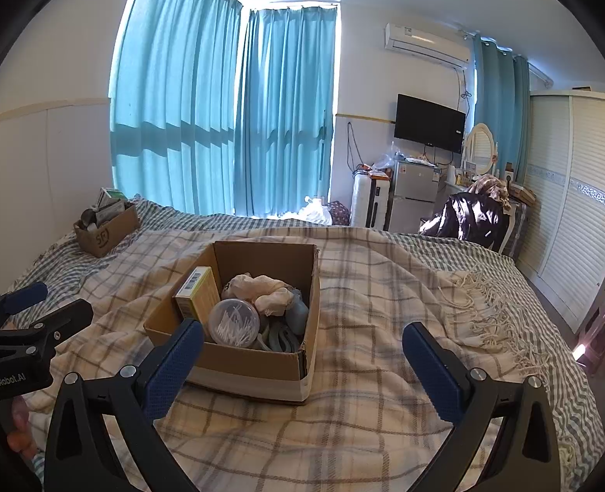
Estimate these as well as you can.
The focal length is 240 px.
Estimate the camera's range to the open cardboard box near (266, 259). Report lengths in inches. -> Close to 15.8 in.
What is the direct line distance between the open cardboard box near (266, 259) and the yellow carton near (198, 292)? Report lengths in inches. -> About 5.6 in.
Depth to the dark jacket near (475, 217), please. Report lengths in inches. -> 42.5 in from the camera.
What's nearer the camera in this picture, the crumpled pale cloth near (266, 289) or the fridge near (415, 194)? -> The crumpled pale cloth is closer.
